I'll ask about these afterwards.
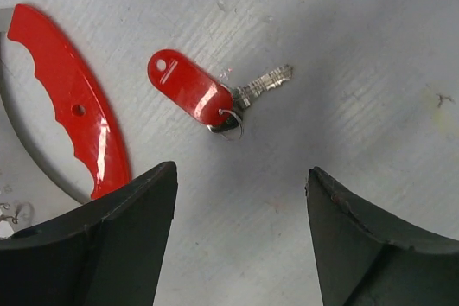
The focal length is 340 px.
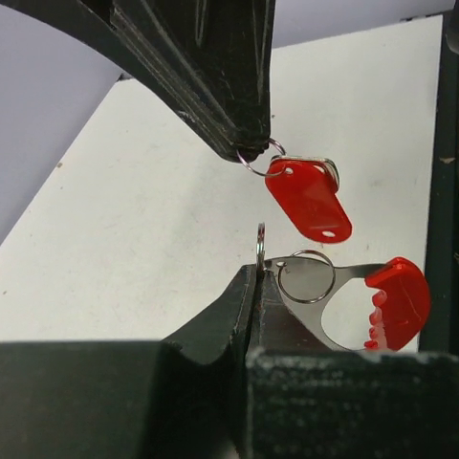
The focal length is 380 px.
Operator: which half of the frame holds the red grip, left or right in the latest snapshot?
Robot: Right
